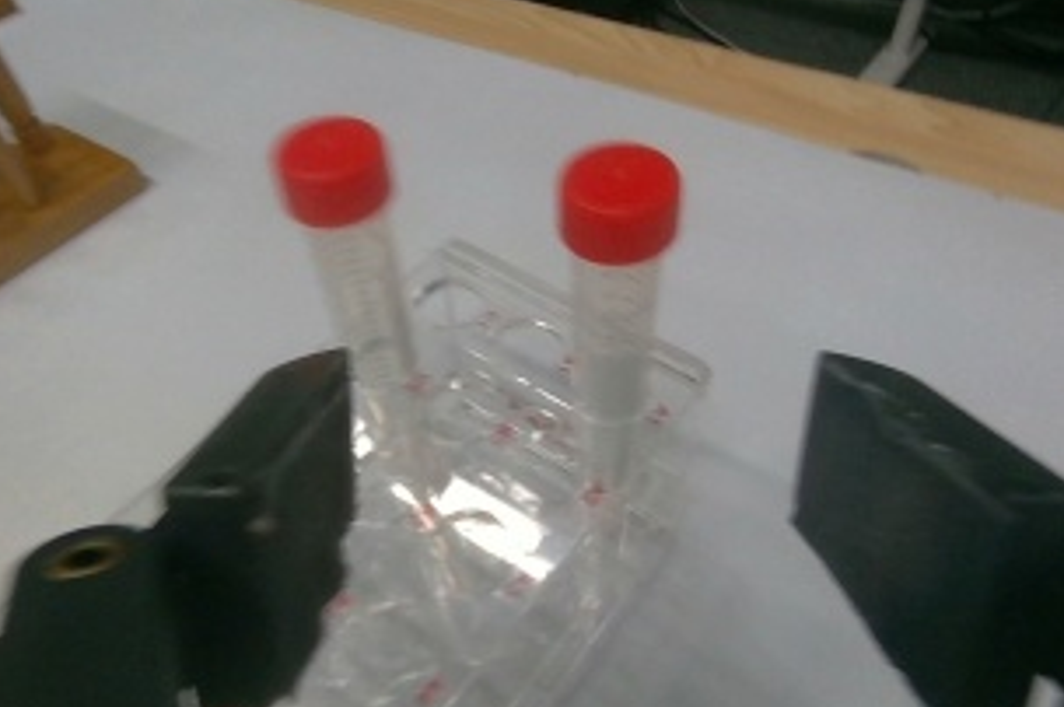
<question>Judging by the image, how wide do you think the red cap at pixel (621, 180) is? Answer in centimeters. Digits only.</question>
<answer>1.9</answer>
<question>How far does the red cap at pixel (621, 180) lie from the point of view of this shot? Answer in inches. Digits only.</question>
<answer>4.9</answer>
